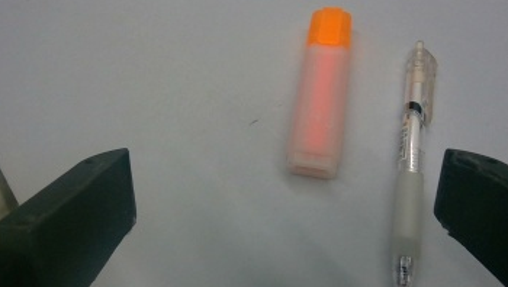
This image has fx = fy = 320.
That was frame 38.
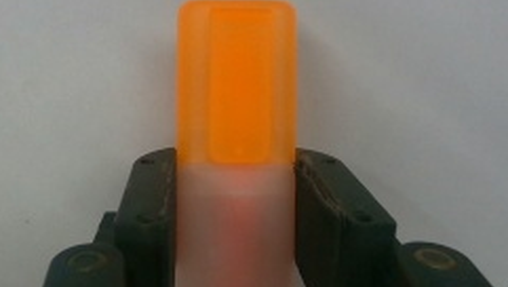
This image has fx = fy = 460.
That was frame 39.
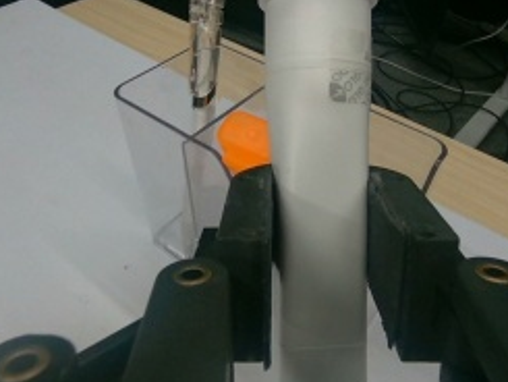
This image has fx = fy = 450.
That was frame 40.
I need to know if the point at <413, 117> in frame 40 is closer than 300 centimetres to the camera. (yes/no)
yes

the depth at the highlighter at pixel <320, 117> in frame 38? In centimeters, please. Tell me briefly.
Roughly 15.7 centimetres.

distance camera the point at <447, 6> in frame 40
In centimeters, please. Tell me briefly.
Around 131.6 centimetres.

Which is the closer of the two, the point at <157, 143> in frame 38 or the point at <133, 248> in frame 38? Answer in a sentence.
Pretty sure it's the point at <133, 248> in frame 38.

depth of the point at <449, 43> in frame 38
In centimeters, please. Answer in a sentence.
It's roughly 19.8 centimetres from the lens.

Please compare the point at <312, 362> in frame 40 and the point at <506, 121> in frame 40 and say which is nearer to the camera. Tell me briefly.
The point at <312, 362> in frame 40, it seems.

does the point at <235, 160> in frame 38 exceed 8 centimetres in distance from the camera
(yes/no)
yes

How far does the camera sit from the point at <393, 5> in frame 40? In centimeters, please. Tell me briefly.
Approximately 173.5 centimetres.

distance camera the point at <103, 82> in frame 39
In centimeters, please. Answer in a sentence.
It's about 11.5 centimetres away.

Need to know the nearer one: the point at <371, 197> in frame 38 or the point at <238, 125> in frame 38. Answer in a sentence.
The nearer one is the point at <371, 197> in frame 38.

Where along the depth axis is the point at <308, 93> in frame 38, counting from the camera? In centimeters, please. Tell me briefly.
Roughly 16.6 centimetres.

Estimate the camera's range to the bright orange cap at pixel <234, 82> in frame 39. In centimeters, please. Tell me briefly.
About 8.5 centimetres.

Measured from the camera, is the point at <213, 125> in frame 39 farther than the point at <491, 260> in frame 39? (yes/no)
no

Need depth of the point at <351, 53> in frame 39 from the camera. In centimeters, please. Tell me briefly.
Depth: 12.5 centimetres.

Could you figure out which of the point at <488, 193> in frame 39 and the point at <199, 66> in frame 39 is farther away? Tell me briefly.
Looks like the point at <488, 193> in frame 39.

